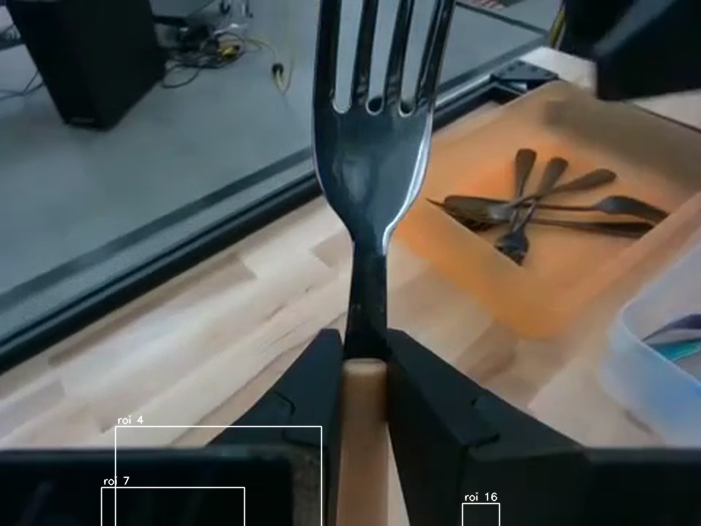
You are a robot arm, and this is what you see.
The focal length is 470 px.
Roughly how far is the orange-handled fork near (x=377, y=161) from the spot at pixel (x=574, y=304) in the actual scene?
0.9 feet
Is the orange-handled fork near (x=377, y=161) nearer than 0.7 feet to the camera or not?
yes
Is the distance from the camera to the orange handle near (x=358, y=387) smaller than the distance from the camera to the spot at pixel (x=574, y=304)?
yes
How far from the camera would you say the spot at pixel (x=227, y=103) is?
7.7 feet
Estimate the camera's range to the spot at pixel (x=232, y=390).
1.1 feet
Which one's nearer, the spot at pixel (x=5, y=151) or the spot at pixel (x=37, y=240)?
the spot at pixel (x=37, y=240)
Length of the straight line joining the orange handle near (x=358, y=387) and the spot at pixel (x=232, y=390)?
0.9 feet
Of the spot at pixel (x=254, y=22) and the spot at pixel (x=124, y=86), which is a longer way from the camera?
the spot at pixel (x=254, y=22)
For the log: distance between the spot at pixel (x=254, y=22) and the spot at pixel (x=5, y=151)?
5.6 feet
